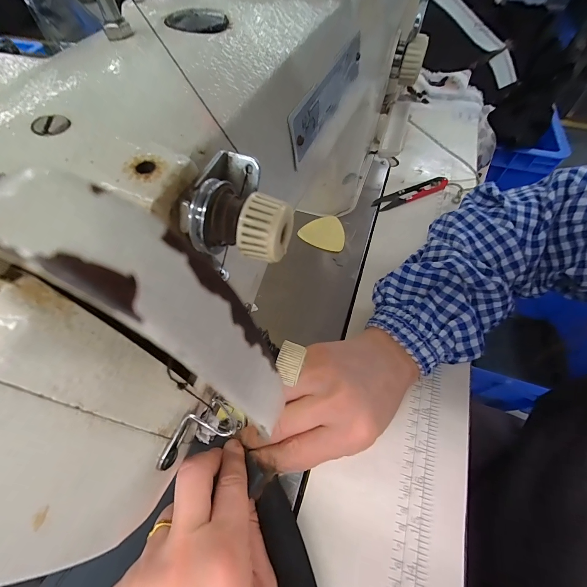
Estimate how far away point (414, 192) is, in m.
0.378
